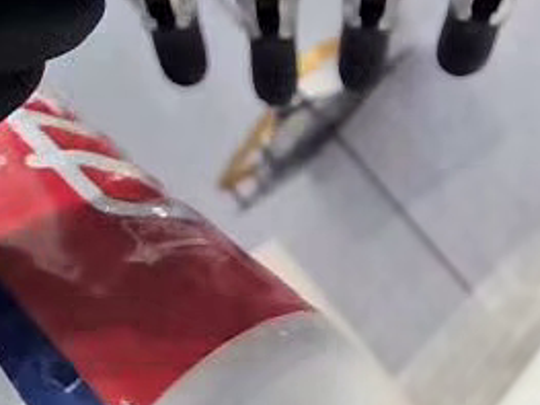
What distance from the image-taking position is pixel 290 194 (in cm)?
88.4

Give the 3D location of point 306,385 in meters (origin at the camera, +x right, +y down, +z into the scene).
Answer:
(0.007, 0.033, 0.115)

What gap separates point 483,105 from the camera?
0.568m

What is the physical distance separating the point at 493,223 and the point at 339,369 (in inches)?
22.07

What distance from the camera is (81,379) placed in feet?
0.375

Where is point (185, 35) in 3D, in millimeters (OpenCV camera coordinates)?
(-24, -49, 180)

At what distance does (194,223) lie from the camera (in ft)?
0.439

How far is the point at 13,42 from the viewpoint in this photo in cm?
6.1

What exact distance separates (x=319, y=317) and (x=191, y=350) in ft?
0.080

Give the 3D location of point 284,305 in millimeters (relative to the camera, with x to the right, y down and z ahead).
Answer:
(3, 19, 119)

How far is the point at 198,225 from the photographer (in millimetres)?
134

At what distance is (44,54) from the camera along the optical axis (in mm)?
67

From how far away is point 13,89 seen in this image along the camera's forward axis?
2.82 inches

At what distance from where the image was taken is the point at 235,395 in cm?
10.8

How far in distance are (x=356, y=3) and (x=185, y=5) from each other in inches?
1.85
